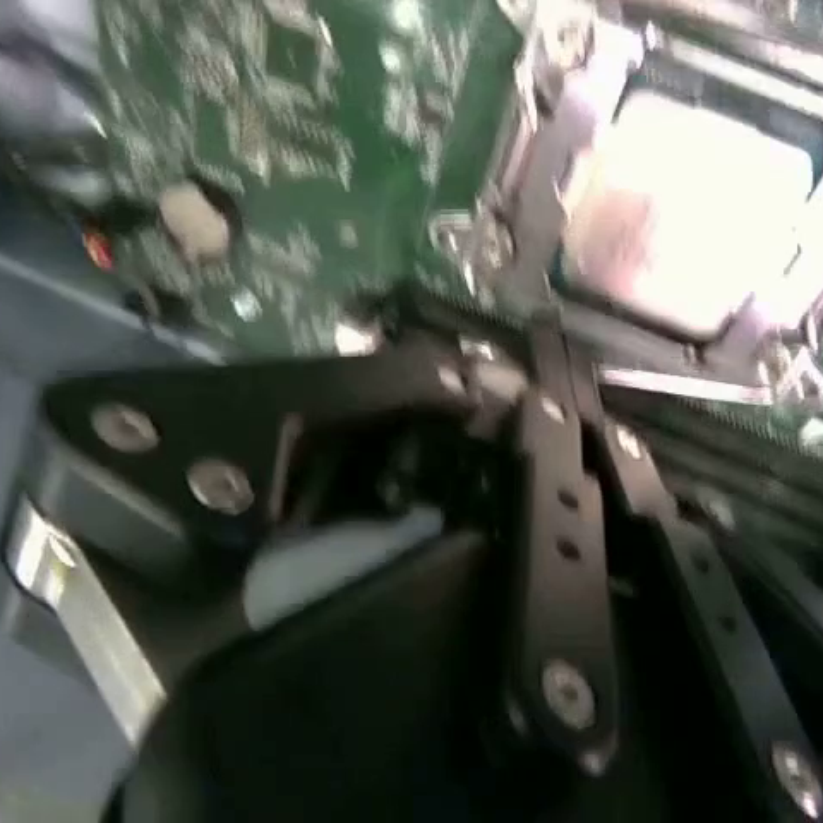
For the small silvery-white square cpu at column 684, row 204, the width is forty-eight millimetres.
